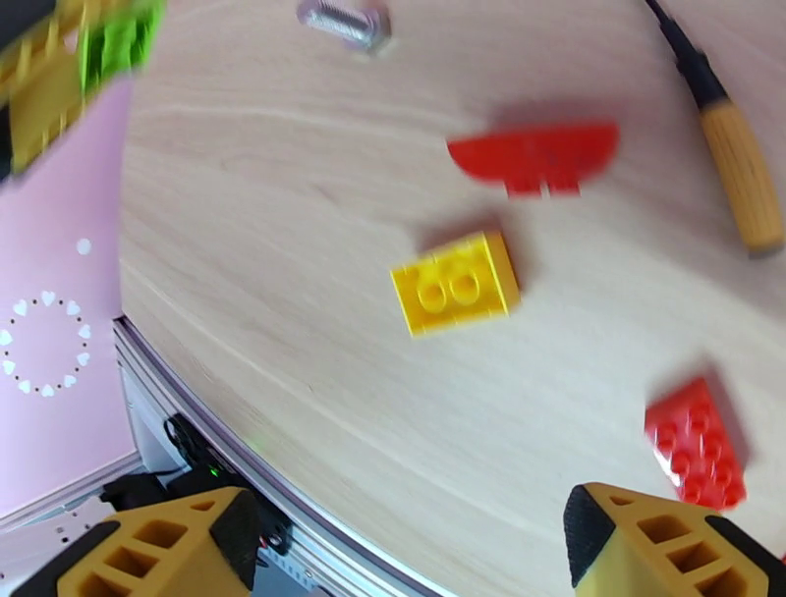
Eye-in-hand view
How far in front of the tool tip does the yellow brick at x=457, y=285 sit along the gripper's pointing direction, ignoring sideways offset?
approx. 9.6 cm
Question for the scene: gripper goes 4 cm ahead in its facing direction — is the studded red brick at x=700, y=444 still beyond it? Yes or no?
no
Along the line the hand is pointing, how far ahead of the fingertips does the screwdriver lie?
approx. 5.2 cm
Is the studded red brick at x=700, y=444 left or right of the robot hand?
right
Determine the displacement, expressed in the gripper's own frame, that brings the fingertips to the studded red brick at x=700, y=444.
right 11.6 cm, down 2.2 cm, forward 3.0 cm
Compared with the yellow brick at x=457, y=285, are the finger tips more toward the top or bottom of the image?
bottom
